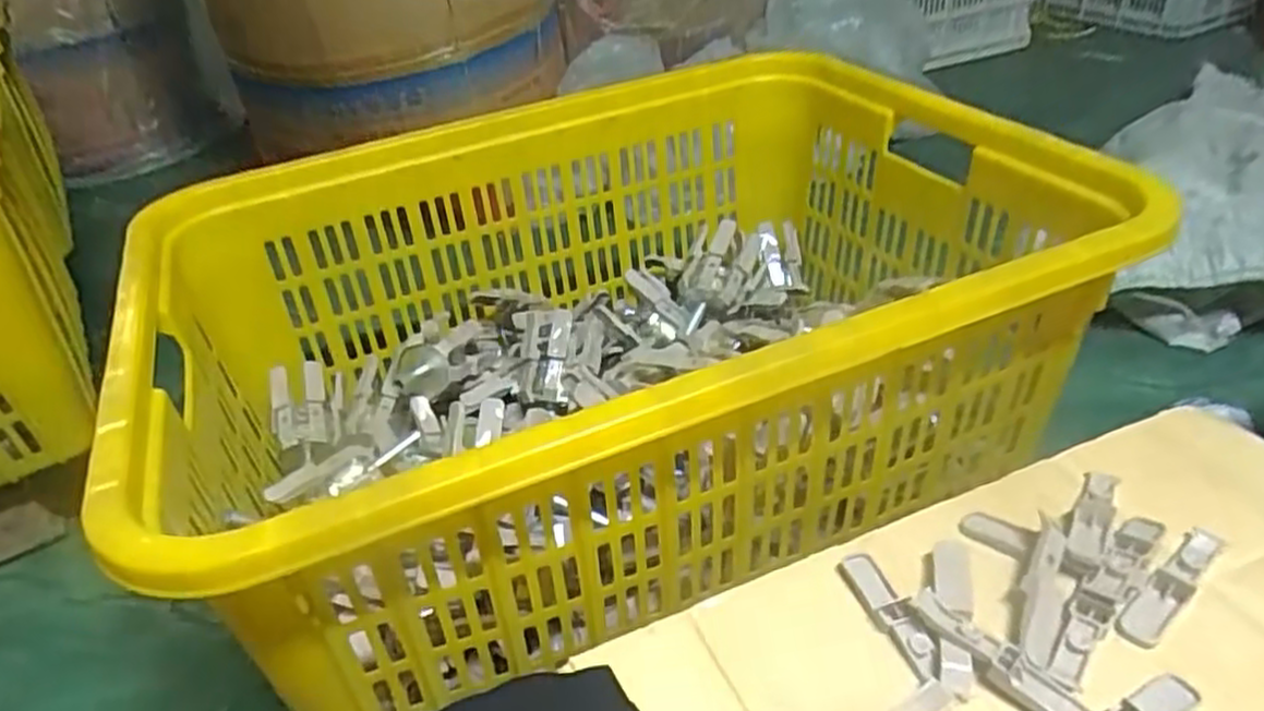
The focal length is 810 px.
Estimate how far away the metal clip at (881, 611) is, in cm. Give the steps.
Edge pixels: (846, 556), (935, 673)
Real size ≈ 8.6 cm
Size in the image = √((935 - 846)² + (673 - 556)²) = 147 px
Distance = focal length × real size / size in the image = 810 × 8.6 / 147 = 47.4 cm
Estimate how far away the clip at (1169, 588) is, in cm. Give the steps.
Edge pixels: (1209, 533), (1129, 641)
Real size ≈ 7.8 cm
Size in the image = √((1209 - 1129)² + (641 - 533)²) = 134 px
Distance = focal length × real size / size in the image = 810 × 7.8 / 134 = 47.1 cm
